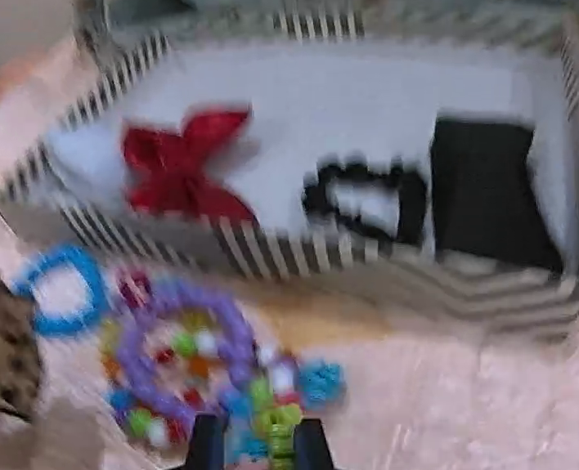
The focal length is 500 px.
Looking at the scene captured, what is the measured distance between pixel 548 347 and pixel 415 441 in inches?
2.53

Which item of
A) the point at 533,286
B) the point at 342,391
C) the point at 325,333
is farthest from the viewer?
the point at 325,333

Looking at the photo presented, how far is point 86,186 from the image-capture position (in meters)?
0.296

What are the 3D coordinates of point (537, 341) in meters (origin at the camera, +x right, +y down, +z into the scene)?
(0.096, 0.038, 0.172)

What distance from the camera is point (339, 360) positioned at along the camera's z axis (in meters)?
0.188

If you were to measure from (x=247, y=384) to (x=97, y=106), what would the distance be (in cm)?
27.6

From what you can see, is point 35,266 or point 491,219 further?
point 35,266

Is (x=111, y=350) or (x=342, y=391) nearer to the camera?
(x=342, y=391)

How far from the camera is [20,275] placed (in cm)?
27.1

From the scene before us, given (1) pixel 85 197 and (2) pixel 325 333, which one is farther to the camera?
(1) pixel 85 197

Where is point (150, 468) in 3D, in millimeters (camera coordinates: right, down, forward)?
(-52, 86, 167)

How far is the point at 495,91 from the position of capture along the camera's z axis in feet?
0.979

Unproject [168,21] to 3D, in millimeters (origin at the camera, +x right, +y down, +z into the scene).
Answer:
(-121, -225, 478)

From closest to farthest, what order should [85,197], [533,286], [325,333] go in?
1. [533,286]
2. [325,333]
3. [85,197]

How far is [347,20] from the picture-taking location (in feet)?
1.150

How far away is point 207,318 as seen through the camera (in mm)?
211

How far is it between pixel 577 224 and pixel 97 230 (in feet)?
0.742

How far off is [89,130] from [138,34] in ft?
0.737

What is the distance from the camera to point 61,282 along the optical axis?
257 mm

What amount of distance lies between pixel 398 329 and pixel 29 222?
0.731ft

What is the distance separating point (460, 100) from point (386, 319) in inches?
6.82

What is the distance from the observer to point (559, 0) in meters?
0.325

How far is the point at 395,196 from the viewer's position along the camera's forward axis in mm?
246
